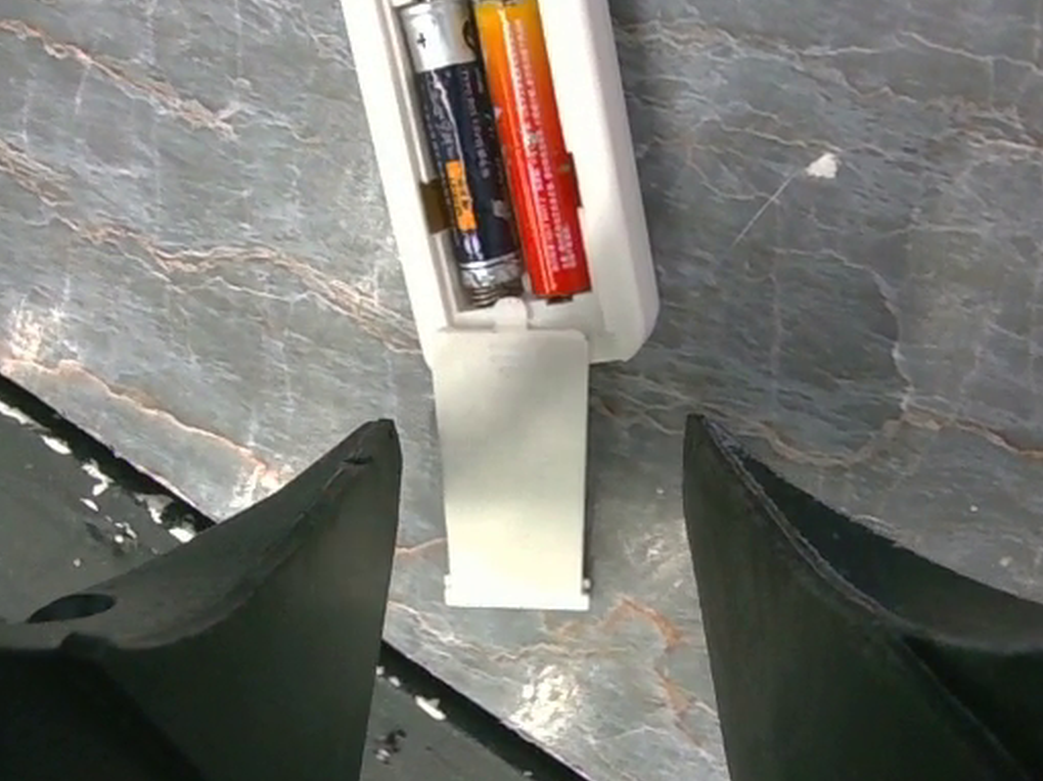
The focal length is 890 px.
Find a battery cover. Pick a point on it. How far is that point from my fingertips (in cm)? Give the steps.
Where the fingertips would meet: at (539, 440), depth: about 14.9 cm
Battery cover: at (506, 375), depth: about 13.8 cm
Ahead = object depth - fingertip depth = 13.8 - 14.9 = -1.1 cm
Right of the fingertips: about -0.5 cm
Down from the fingertips: about -1.1 cm
Total distance = sqrt(ahead^2 + right^2 + down^2) = sqrt((-1.1)^2 + (-0.5)^2 + (-1.1)^2) = 1.6 cm
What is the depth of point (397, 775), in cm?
18.8
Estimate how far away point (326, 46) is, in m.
0.149
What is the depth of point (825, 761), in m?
0.069
